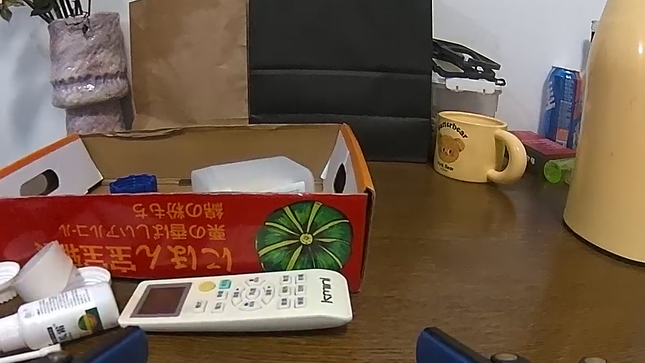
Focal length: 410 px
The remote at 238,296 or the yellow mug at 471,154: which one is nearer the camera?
The remote.
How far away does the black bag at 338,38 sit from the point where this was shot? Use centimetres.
50.6 cm.
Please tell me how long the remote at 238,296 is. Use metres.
0.133 m.
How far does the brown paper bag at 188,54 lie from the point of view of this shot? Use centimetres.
57.4 cm.
